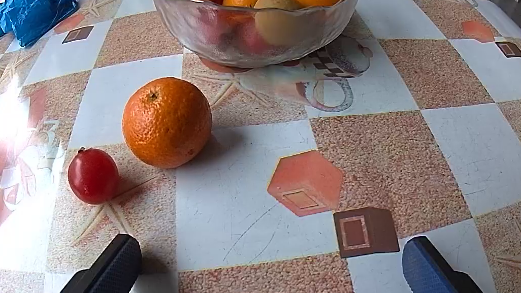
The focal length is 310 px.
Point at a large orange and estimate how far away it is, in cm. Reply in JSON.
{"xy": [166, 118], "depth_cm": 11.4}
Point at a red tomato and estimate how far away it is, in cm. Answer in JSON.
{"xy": [93, 177], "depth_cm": 11.2}
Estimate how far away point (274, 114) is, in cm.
15.2
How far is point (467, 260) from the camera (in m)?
0.106
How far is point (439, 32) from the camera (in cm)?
19.9
